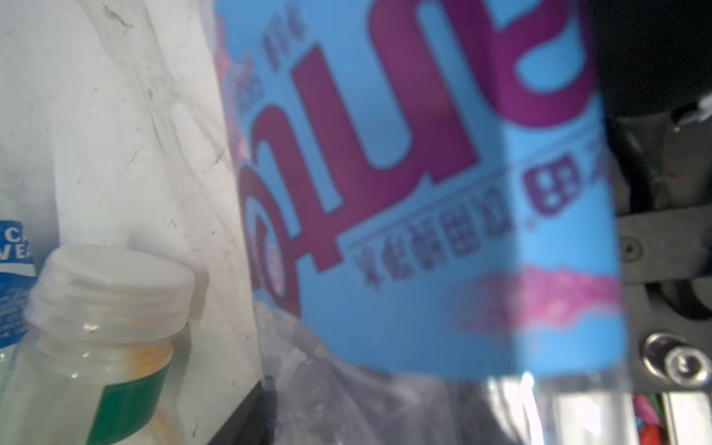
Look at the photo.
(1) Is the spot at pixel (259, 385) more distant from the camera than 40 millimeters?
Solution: Yes
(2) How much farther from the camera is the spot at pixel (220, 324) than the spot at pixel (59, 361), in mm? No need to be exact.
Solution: By about 33 millimeters.
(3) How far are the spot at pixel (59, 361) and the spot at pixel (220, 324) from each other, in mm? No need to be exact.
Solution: 45 millimeters
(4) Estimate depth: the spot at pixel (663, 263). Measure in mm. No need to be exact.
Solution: That's 69 millimeters.
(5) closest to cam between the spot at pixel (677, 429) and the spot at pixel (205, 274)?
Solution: The spot at pixel (677, 429) is nearer.
